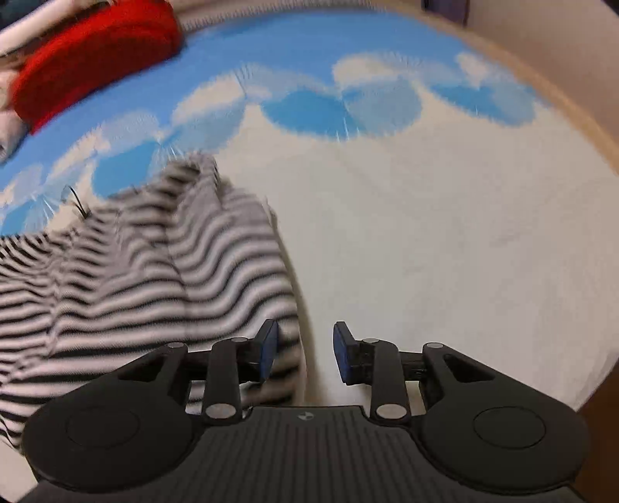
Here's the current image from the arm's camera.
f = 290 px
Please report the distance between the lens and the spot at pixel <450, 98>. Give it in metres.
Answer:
0.39 m
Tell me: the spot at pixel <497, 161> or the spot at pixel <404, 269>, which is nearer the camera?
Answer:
The spot at pixel <404, 269>
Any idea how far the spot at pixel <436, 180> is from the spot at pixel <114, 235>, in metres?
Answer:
0.32 m
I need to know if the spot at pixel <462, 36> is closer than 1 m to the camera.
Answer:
Yes
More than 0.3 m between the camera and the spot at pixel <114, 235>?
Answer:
No
